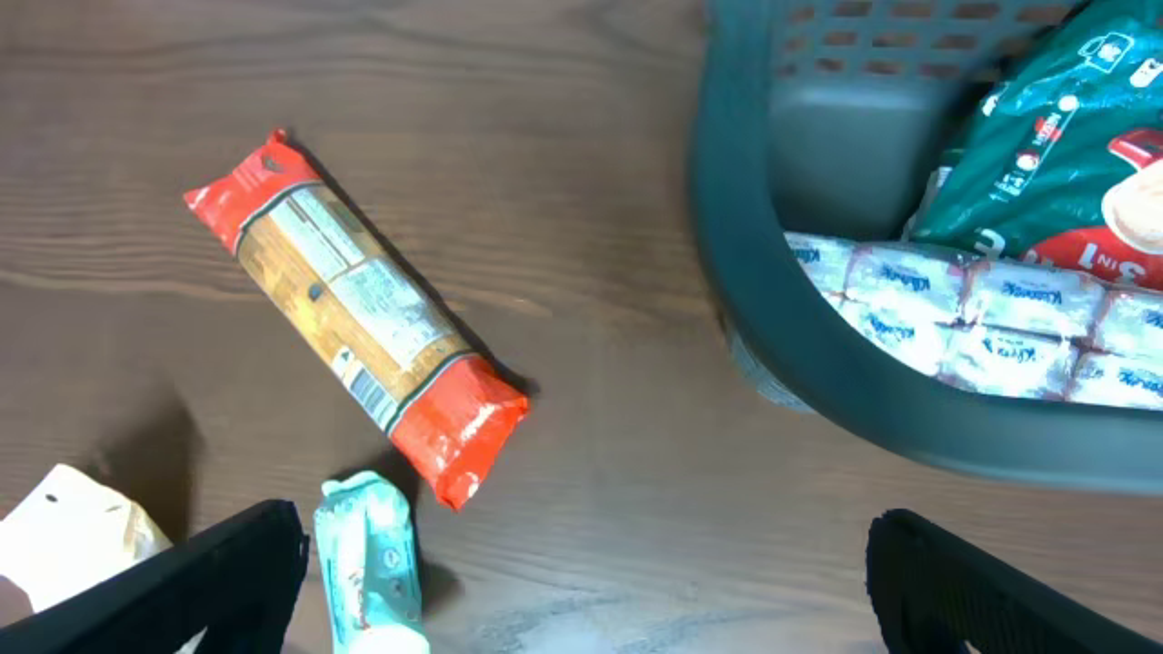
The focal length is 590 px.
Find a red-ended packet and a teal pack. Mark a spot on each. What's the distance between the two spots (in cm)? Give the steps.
Red-ended packet: pixel (429, 391), depth ≈ 37.5 cm
Teal pack: pixel (366, 538), depth ≈ 35.5 cm
Difference across the image ≈ 9.3 cm
Depth difference = 37.5 - 35.5 = 2.0 cm
Total distance = sqrt(difference across the image^2 + depth difference^2) = sqrt(9.3^2 + 2.0^2) = 9.5 cm
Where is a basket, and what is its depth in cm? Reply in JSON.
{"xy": [842, 79], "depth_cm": 40.4}
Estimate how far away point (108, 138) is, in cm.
48.6
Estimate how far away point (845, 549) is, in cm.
37.3
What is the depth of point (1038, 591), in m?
0.065
